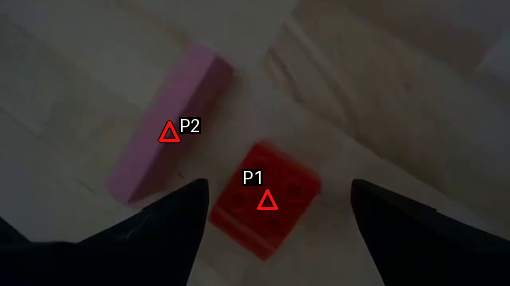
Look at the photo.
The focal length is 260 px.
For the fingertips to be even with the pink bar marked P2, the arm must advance 0.7 centimeters.
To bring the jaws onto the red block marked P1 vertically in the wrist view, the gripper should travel 0.4 centimeters down.
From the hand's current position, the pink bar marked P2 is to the left.
